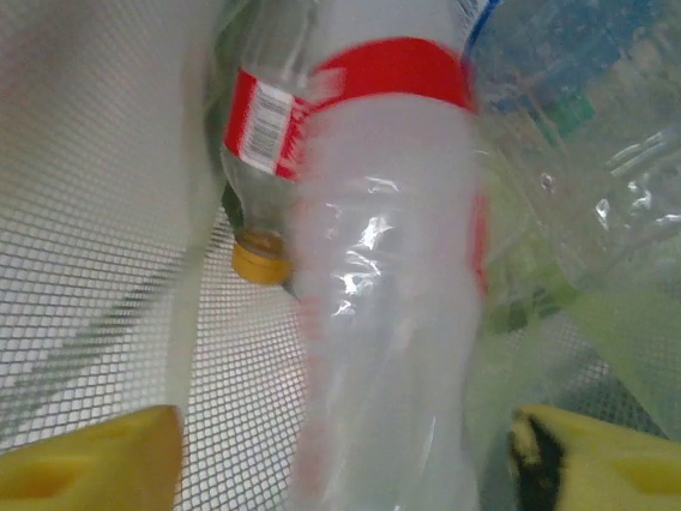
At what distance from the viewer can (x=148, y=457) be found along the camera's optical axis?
0.078 m

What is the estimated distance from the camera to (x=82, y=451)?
71 mm

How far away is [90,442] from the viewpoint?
0.074m

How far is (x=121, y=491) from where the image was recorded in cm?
6.9

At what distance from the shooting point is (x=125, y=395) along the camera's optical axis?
14.2 cm

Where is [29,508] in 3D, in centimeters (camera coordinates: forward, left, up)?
(5.8, 3.9, -3.1)

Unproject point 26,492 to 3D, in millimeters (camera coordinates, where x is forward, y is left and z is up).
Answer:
(70, 47, -35)

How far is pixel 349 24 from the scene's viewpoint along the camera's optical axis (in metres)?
0.120

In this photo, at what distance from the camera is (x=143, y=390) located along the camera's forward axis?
0.146m

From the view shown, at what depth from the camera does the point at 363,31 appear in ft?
0.395

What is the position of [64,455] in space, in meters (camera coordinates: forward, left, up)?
(0.071, 0.042, -0.030)

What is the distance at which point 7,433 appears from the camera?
125 mm
